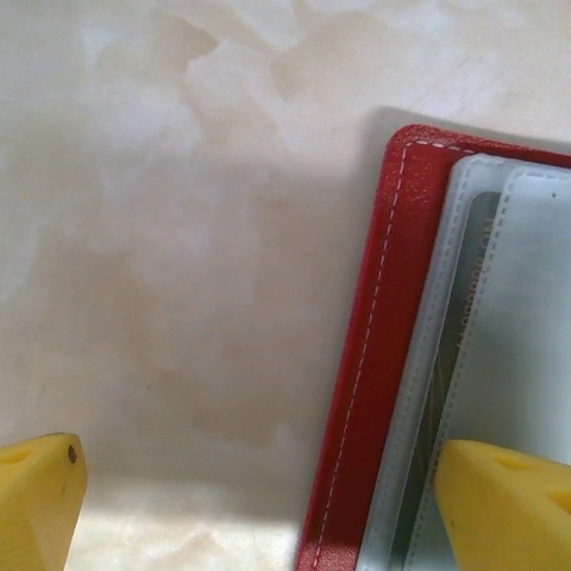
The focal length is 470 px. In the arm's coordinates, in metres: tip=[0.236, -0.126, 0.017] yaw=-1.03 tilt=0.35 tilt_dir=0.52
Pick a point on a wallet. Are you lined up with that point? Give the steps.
Wallet: pixel (497, 326)
Spot straight below the gripper: (262, 441)
Gap right in the picture ≈ 0.046 m
Gap up in the picture ≈ 0.027 m
Picture right, in the arm's axes = (cos(yaw), sin(yaw)) = (cos(-1.03), sin(-1.03)) = (0.515, -0.857)
Picture up, in the arm's axes = (-sin(yaw), cos(yaw)) = (0.857, 0.515)
Move = gap right × picture right + gap up × picture up = 0.046 × (0.515, -0.857) + 0.027 × (0.857, 0.515) = (0.047, -0.026) m
New position = tip + move = (0.236, -0.126) + (0.047, -0.026) = (0.283, -0.152) m
Distance to move = √(0.047² + (-0.026)²) = 0.054 m
Lined up (within 0.02 m)? 0.054 ≥ 0.02, so no
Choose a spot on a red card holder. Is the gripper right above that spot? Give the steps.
Red card holder: pixel (421, 157)
Spot straight below the gripper: (262, 441)
Gap right in the picture ≈ 0.031 m
Gap up in the picture ≈ 0.059 m
Picture right, in the arm's axes = (cos(yaw), sin(yaw)) = (cos(-1.03), sin(-1.03)) = (0.515, -0.857)
Picture up, in the arm's axes = (-sin(yaw), cos(yaw)) = (0.857, 0.515)
Move = gap right × picture right + gap up × picture up = 0.031 × (0.515, -0.857) + 0.059 × (0.857, 0.515) = (0.067, 0.004) m
New position = tip + move = (0.236, -0.126) + (0.067, 0.004) = (0.303, -0.122) m
Distance to move = √(0.067² + 0.004²) = 0.067 m
Lined up (within 0.02 m)? 0.067 ≥ 0.02, so no
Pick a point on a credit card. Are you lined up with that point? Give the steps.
Credit card: pixel (482, 213)
Spot straight below the gripper: (262, 441)
Gap right in the picture ≈ 0.041 m
Gap up in the picture ≈ 0.049 m
Picture right, in the arm's axes = (cos(yaw), sin(yaw)) = (cos(-1.03), sin(-1.03)) = (0.515, -0.857)
Picture up, in the arm's axes = (-sin(yaw), cos(yaw)) = (0.857, 0.515)
Move = gap right × picture right + gap up × picture up = 0.041 × (0.515, -0.857) + 0.049 × (0.857, 0.515) = (0.063, -0.010) m
New position = tip + move = (0.236, -0.126) + (0.063, -0.010) = (0.299, -0.136) m
Distance to move = √(0.063² + (-0.010)²) = 0.064 m
Lined up (within 0.02 m)? 0.064 ≥ 0.02, so no
